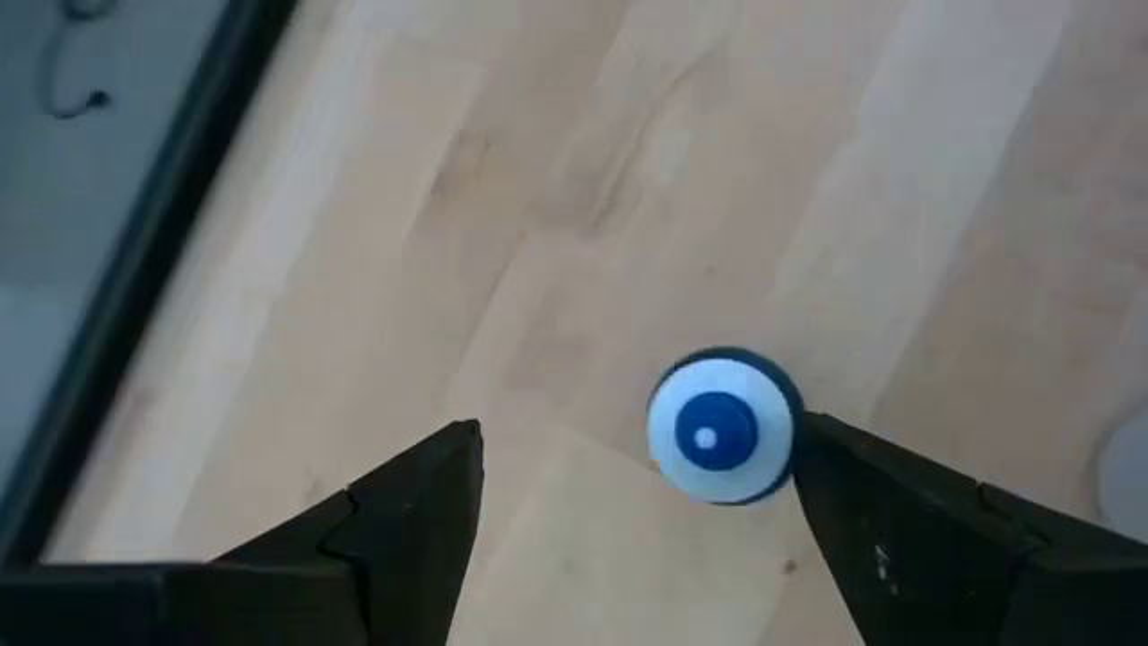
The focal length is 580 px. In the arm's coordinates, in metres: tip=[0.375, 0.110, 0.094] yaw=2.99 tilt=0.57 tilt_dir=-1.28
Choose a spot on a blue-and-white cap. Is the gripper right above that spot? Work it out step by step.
Blue-and-white cap: pixel (721, 426)
Where the gripper would land: (685, 428)
Gap right in the picture ≈ 0.016 m
Gap up in the picture ≈ 0.000 m
Picture right, in the arm's axes = (cos(yaw), sin(yaw)) = (cos(2.99), sin(2.99)) = (-0.989, 0.151)
Picture up, in the arm's axes = (-sin(yaw), cos(yaw)) = (-0.151, -0.989)
Move = gap right · picture right + gap up · picture up = 0.016 · (-0.989, 0.151) + 0.000 · (-0.151, -0.989) = (-0.016, 0.002) m
New position = tip + move = (0.375, 0.110) + (-0.016, 0.002) = (0.359, 0.112) m
Distance to move = √((-0.016)² + 0.002²) = 0.016 m
Lined up (within 0.02 m)? 0.016 < 0.02, so yes
